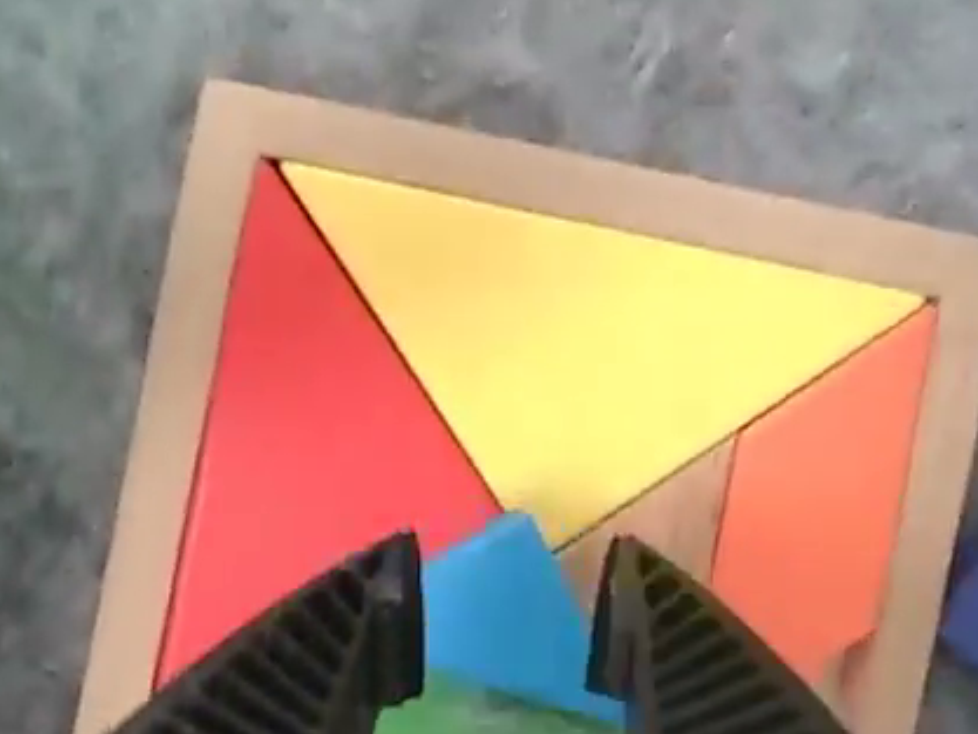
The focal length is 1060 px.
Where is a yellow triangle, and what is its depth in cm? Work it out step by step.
Location: (603, 341)
Edges: (540, 524), (602, 228)
Span in pixels = √((602 - 540)² + (524 - 228)²) = 302 px
True span ≈ 4.5 cm
Distance from the camera = focal length × true span / span in pixels = 1060 × 4.5 / 302 = 15.8 cm
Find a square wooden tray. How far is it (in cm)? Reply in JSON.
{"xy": [603, 174], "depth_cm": 15.9}
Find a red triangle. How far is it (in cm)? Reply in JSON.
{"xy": [301, 449], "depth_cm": 16.0}
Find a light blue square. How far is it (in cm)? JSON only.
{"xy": [521, 624], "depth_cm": 15.5}
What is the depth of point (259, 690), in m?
0.099
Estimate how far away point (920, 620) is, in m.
0.157
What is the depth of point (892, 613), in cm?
15.7
